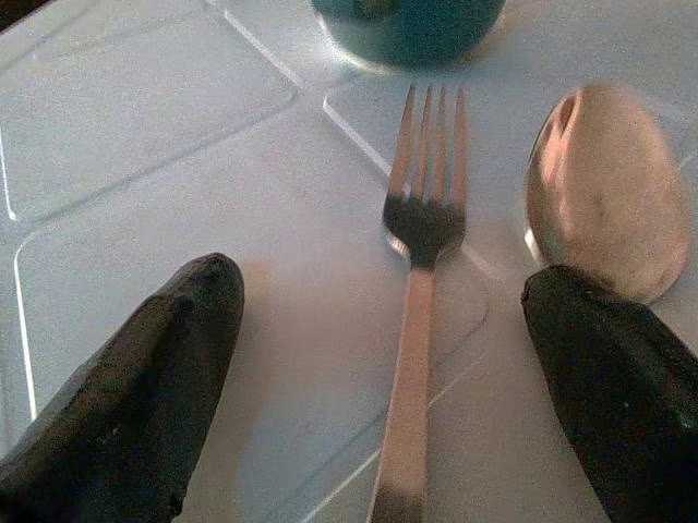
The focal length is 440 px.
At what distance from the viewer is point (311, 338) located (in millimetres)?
102

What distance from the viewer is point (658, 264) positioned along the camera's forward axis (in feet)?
0.337

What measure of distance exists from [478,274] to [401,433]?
4.6 cm

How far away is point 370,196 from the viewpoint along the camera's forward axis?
0.424ft

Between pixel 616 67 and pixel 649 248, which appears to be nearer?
pixel 649 248

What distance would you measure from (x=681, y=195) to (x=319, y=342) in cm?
9.6

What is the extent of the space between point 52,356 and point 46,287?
0.069 ft

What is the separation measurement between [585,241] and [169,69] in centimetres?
16.7

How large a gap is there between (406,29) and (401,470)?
0.143 m

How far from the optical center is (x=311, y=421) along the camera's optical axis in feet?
0.298

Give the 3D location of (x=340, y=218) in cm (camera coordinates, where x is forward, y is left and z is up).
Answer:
(12.5, 0.2, 1.1)

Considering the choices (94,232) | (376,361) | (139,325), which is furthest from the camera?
(94,232)

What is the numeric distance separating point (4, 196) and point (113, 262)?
5.0 centimetres

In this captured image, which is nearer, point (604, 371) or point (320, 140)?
point (604, 371)

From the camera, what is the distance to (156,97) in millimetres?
166

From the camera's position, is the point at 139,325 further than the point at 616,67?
No

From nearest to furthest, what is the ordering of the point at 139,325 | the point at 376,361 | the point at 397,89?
1. the point at 139,325
2. the point at 376,361
3. the point at 397,89

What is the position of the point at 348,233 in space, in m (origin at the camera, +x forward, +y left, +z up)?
(0.121, 0.000, 0.006)

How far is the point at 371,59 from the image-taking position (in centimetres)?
17.3

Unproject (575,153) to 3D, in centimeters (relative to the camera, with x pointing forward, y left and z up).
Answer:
(10.7, -5.5, 2.5)

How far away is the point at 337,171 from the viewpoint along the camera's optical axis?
13.6 centimetres

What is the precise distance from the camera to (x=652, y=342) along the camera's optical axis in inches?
2.60

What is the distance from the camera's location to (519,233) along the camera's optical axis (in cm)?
12.0
